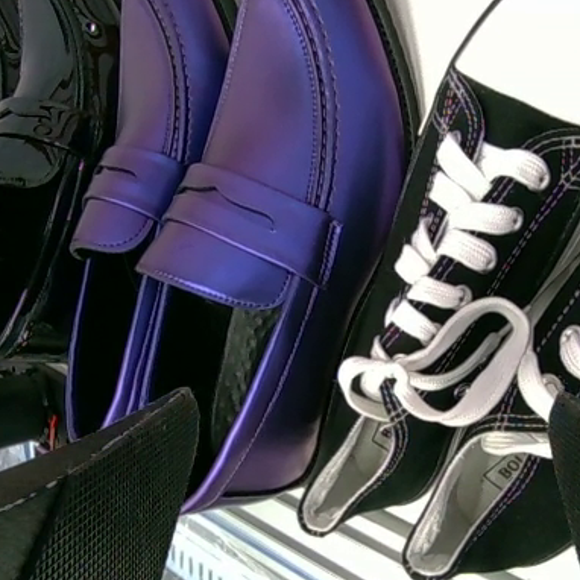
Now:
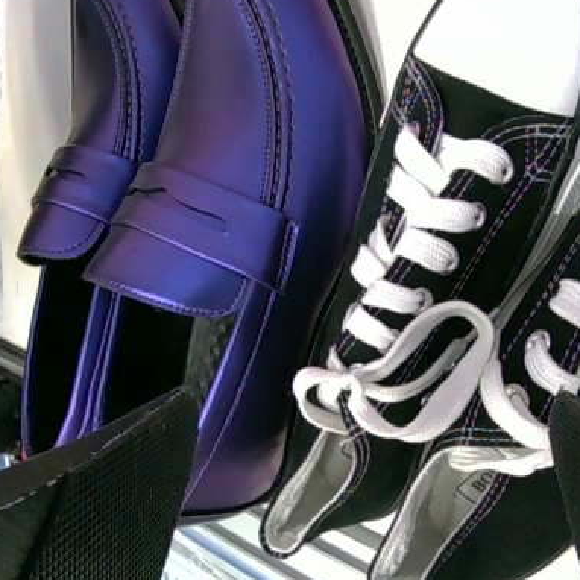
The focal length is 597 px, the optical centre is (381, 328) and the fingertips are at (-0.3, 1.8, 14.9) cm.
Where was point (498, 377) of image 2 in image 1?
[535, 367]
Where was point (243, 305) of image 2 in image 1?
[288, 299]
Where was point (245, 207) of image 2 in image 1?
[291, 206]
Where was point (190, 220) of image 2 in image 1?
[240, 218]
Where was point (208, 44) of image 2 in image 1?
[257, 53]
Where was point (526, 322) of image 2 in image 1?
[559, 318]
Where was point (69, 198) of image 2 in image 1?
[120, 195]
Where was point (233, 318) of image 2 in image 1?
[275, 310]
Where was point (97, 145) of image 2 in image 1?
[147, 145]
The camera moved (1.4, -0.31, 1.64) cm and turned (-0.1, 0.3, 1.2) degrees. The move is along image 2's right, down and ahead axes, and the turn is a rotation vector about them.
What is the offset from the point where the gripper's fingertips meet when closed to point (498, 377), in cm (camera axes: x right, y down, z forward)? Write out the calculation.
In image 1: (535, 367)
Lens distortion: small
Corrected for the turn = (535, 367) rotated by (0.1, -0.3, -1.2) degrees = (532, 363)
Shift in x = 532 - 498 = 34 px
Pixels from centre = 532 - 381 = 151 px
Depth = (focal length * move right - pixels from centre * move ahead) / shift = (597 * 1.4 - 151 * 1.64) / 34 = (835.8 - 247.64) / 34 = 588.16 / 34 = 17.3 cm
Right of the camera = (x - centre x) * depth / focal length = (498 - 381) * 17.3 / 597 = 3.4 cm
Down from the camera = (y - centre y) * depth / focal length = (377 - 328) * 17.3 / 597 = 1.4 cm
From the fingertips = (right, down, depth) - fingertips = (3.4, 1.4, 17.3) - (-0.3, 1.8, 14.9) = (3.7, -0.4, 2.4) cm
Between the fingers? no
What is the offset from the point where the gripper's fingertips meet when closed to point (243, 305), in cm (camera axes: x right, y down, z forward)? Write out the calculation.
In image 1: (288, 299)
Lens distortion: small
Corrected for the turn = (288, 299) rotated by (0.1, -0.3, -1.2) degrees = (284, 300)
Shift in x = 284 - 243 = 41 px
Pixels from centre = 284 - 381 = -97 px
Depth = (focal length * move right - pixels from centre * move ahead) / shift = (597 * 1.4 - (-97) * 1.64) / 41 = (835.8 - (-159.08)) / 41 = 994.88 / 41 = 24.3 cm
Right of the camera = (x - centre x) * depth / focal length = (243 - 381) * 24.3 / 597 = -5.6 cm
Down from the camera = (y - centre y) * depth / focal length = (305 - 328) * 24.3 / 597 = -0.9 cm
From the fingertips = (right, down, depth) - fingertips = (-5.6, -0.9, 24.3) - (-0.3, 1.8, 14.9) = (-5.3, -2.7, 9.4) cm
Between the fingers? no
